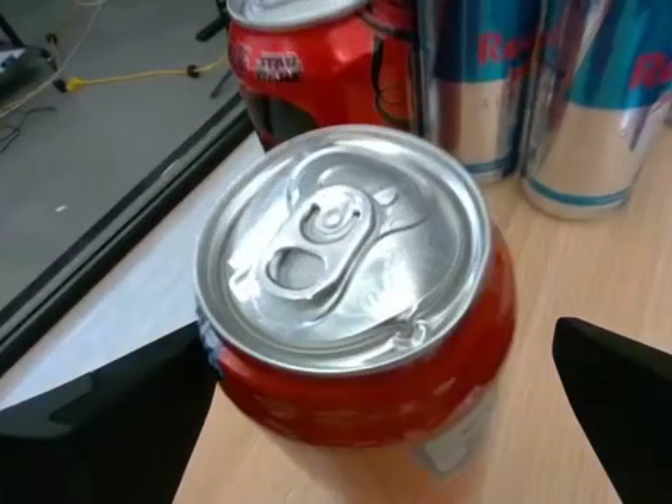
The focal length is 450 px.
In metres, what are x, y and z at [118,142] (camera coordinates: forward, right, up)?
(2.188, -1.047, 0.528)

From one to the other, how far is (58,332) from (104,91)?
254.0 centimetres

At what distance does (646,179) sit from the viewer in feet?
0.73

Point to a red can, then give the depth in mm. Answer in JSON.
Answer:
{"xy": [353, 303], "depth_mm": 73}

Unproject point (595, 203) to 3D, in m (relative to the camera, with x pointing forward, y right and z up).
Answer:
(0.204, 0.118, 0.022)

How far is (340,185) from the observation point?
3.37 inches

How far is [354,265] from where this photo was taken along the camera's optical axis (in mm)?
76

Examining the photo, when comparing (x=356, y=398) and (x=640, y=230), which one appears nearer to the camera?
(x=356, y=398)

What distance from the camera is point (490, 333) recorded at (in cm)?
7.5

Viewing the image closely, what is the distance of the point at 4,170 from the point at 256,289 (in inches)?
106.86

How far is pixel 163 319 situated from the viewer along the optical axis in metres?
0.41

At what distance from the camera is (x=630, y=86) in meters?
0.16

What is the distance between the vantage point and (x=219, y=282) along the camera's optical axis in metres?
0.08

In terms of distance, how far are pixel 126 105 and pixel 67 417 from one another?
268.3 centimetres

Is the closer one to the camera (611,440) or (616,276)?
(611,440)

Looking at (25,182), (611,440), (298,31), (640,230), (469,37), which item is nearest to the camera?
(611,440)

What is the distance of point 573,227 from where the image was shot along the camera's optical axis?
0.703 ft

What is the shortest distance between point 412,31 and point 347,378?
131 millimetres
